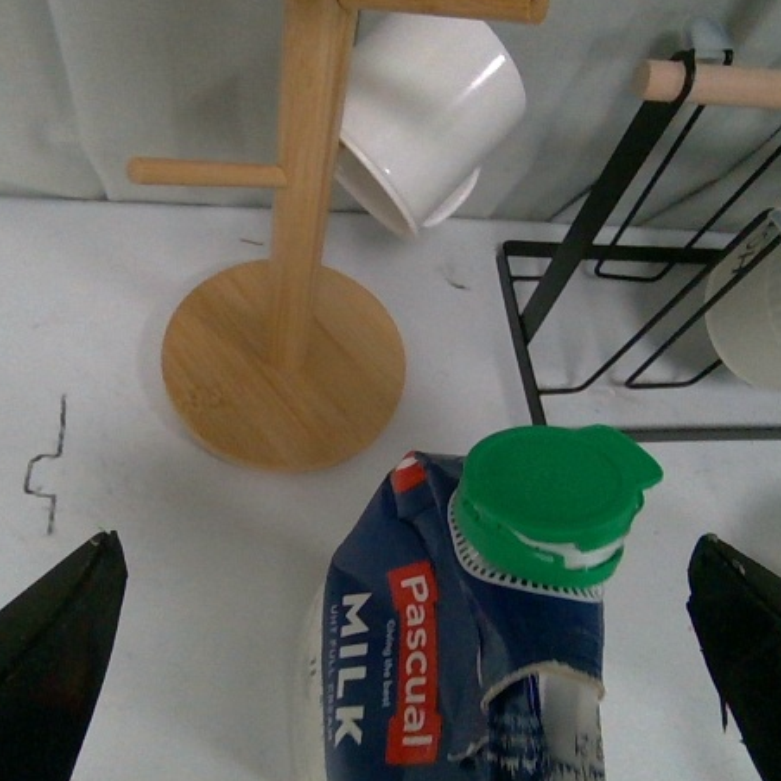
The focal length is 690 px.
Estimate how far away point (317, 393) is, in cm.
34.7
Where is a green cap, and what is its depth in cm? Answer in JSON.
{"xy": [553, 496], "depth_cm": 11.7}
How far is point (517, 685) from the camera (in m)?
0.11
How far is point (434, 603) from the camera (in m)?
0.17
